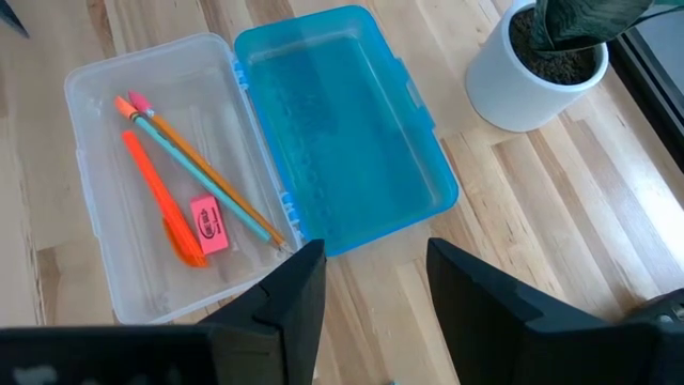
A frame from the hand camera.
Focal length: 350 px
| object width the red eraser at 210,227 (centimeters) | 2.0 |
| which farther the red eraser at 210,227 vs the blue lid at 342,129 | blue lid |
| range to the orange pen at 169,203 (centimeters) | 28.0 |
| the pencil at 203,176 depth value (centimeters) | 28.8 |
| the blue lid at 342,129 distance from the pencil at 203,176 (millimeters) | 129 |
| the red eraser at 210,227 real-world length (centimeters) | 4.7 |
